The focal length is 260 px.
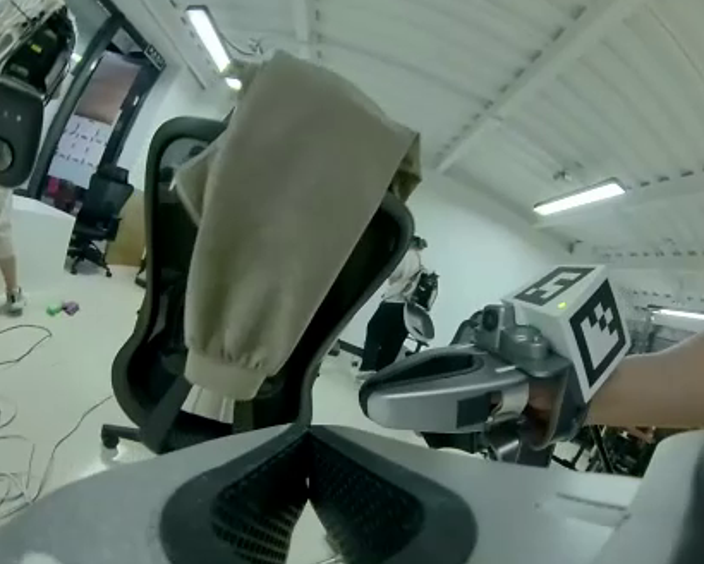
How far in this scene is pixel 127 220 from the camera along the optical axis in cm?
231.6

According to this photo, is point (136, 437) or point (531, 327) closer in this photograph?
point (531, 327)

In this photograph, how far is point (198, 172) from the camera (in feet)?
1.01

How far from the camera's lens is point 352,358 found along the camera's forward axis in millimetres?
3186

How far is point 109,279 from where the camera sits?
72.22 inches

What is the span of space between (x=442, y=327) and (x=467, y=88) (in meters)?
2.68

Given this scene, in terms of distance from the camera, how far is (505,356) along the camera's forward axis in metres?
0.18

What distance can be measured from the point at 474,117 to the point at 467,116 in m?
0.07

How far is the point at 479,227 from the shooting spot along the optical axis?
3424 millimetres

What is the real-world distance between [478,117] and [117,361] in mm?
3174

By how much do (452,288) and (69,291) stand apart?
4.01 meters

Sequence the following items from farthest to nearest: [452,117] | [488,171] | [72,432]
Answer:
1. [488,171]
2. [452,117]
3. [72,432]

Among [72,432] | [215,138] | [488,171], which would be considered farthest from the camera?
[488,171]

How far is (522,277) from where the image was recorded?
3538 millimetres

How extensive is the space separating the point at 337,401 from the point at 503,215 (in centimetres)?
331.7

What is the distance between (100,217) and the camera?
1.91 metres

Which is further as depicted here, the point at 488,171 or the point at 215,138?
the point at 488,171

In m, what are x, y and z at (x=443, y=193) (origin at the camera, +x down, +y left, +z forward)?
(-1.153, -1.216, 3.343)

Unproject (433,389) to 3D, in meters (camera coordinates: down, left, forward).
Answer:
(0.064, -0.051, 0.151)

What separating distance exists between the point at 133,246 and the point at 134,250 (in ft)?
0.21

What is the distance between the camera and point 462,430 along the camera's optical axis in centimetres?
14.6

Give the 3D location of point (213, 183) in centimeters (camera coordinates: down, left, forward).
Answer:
(-11.7, 15.4, 26.3)

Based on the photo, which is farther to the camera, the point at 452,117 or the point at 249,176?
the point at 452,117
